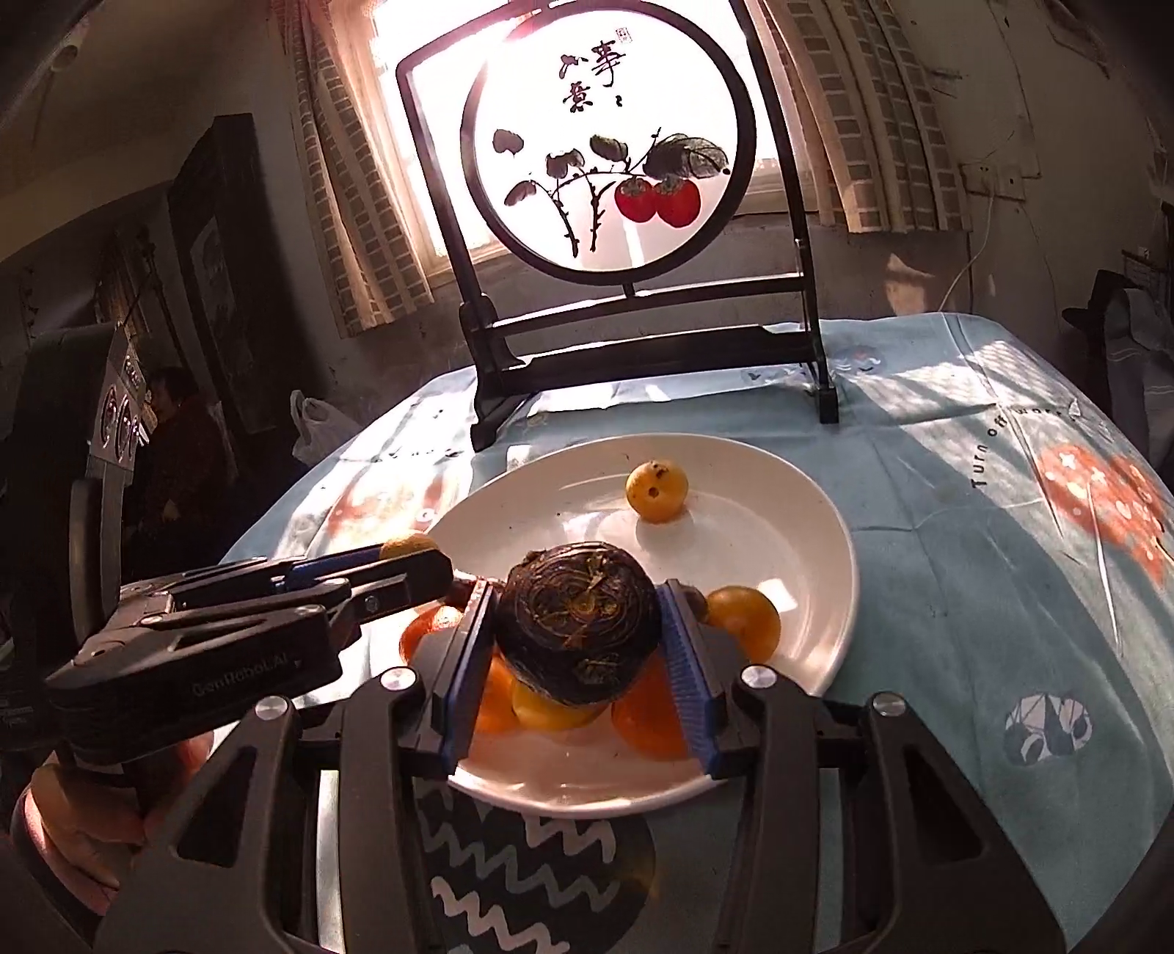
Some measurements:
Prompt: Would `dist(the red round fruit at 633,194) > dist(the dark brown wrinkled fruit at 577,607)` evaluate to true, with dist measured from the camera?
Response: yes

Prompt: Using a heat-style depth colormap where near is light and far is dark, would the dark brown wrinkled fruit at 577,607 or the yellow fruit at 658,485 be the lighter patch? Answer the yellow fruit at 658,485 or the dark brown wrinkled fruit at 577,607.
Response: the dark brown wrinkled fruit

